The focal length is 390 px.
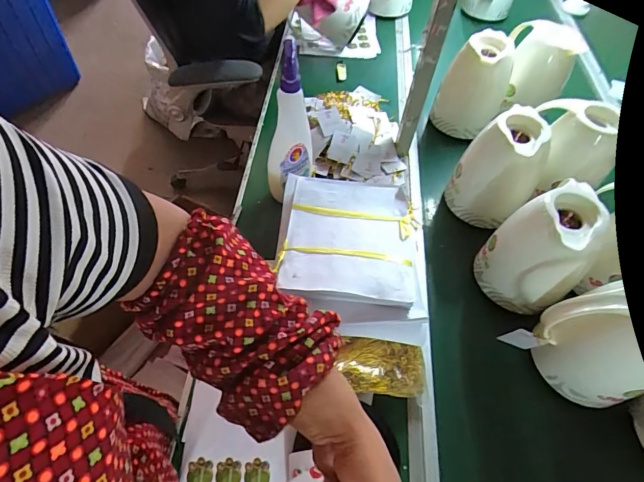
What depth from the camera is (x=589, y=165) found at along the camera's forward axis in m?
0.697

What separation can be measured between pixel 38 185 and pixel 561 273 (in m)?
0.633

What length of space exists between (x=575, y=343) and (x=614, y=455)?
21.0cm

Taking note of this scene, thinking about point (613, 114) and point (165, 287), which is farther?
point (613, 114)

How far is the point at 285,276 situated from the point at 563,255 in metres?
0.387

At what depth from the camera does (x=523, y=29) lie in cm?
85.4

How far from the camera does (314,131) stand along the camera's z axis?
2.555ft

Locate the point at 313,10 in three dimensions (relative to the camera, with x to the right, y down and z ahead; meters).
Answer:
(-0.017, -0.419, 0.717)

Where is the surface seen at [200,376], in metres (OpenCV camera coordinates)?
(-0.101, 0.113, 0.326)

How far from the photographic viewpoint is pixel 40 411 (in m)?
0.187

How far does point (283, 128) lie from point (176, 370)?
2.905 ft

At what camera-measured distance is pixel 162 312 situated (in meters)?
0.316

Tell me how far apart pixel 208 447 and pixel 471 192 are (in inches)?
23.52

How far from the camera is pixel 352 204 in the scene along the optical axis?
25.03 inches

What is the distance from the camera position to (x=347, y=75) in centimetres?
88.7

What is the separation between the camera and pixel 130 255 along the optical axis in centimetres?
27.1

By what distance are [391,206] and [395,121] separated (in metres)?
0.323

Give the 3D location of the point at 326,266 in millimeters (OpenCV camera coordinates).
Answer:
(6, 35, 550)

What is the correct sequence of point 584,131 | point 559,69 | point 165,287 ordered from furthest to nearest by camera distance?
point 559,69
point 584,131
point 165,287

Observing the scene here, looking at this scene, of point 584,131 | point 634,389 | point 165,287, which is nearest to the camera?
point 165,287

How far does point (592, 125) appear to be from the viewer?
692 mm

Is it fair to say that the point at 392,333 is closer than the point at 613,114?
Yes
